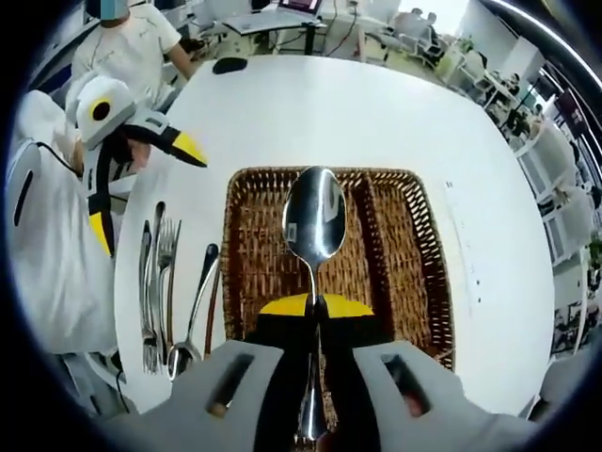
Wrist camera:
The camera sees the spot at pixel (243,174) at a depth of 22.4 centimeters.
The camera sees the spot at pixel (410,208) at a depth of 27.1 centimeters.
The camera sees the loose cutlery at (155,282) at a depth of 19.7 centimeters.
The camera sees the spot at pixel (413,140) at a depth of 36.9 centimeters.
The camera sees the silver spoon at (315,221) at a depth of 13.6 centimeters.
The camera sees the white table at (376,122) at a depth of 37.4 centimeters.
